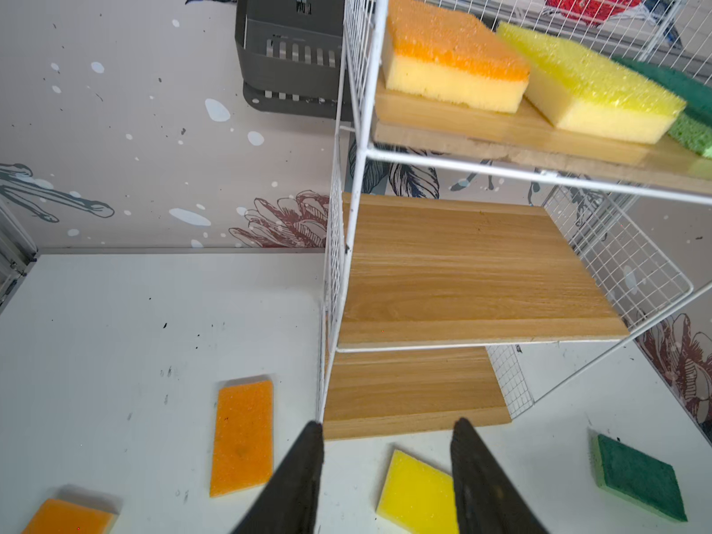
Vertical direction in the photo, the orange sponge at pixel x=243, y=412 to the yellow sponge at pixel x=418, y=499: down.
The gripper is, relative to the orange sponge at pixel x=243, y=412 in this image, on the right.
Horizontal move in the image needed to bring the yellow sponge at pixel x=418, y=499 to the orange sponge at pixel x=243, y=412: left.
